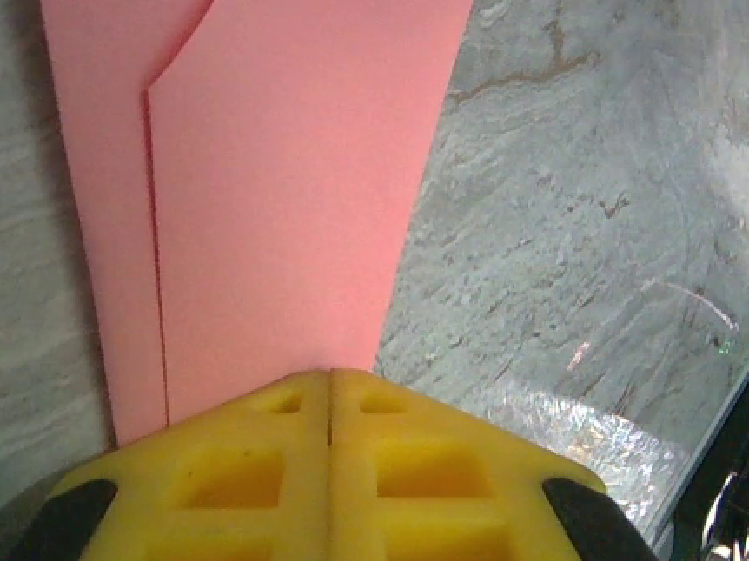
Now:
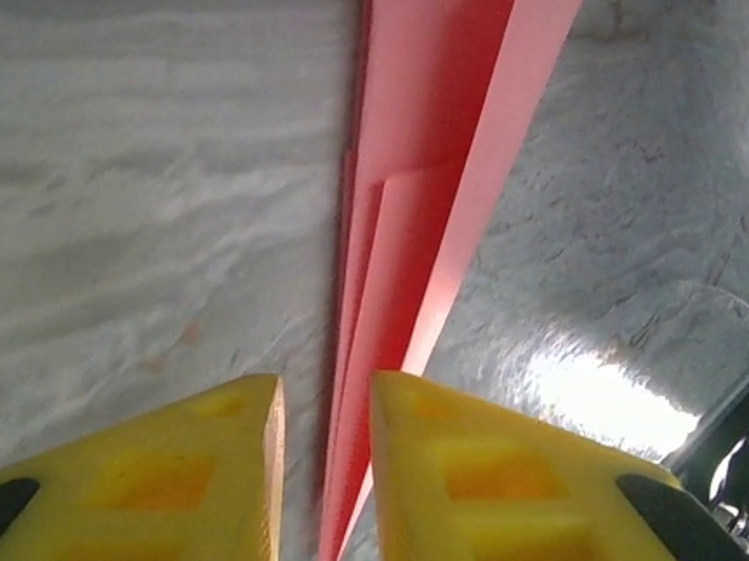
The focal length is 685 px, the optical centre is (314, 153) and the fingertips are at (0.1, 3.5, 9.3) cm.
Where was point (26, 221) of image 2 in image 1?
out of view
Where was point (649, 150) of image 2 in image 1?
[609, 202]
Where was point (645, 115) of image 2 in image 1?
[601, 160]
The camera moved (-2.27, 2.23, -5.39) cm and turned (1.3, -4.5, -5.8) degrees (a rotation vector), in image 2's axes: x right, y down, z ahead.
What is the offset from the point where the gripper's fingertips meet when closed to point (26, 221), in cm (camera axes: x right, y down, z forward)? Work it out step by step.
In image 1: out of view, so can't triangulate
Depth by eye: about 9.3 cm
Right of the camera = (x - centre x) * depth / focal length = (26 - 314) * 9.3 / 685 = -3.9 cm
Down from the camera = (y - centre y) * depth / focal length = (221 - 153) * 9.3 / 685 = 0.9 cm
From the fingertips = (right, down, depth) - fingertips = (-3.9, 0.9, 9.3) - (0.1, 3.5, 9.3) = (-4.0, -2.6, 0.0) cm
Between the fingers? no
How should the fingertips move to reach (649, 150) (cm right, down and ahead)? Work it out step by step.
In image 1: (609, 202)
Lens distortion: small
Without the rotation = (609, 202) rotated by (-1.3, 4.5, 5.8) degrees = (668, 253)
Disparity in y = 253 - 150 = 103 px
Pixels from centre = 253 - 153 = 100 px
Depth = (focal length * move down - pixels from centre * move ahead) / disparity = (685 * 2.23 - 100 * (-5.39)) / 103 = (1527.55 - (-539)) / 103 = 2066.55 / 103 = 20.1 cm
Right of the camera = (x - centre x) * depth / focal length = (649 - 314) * 20.1 / 685 = 9.8 cm
Down from the camera = (y - centre y) * depth / focal length = (150 - 153) * 20.1 / 685 = -0.1 cm
From the fingertips = (right, down, depth) - fingertips = (9.8, -0.1, 20.1) - (0.1, 3.5, 9.3) = (9.7, -3.6, 10.8) cm
Between the fingers? no
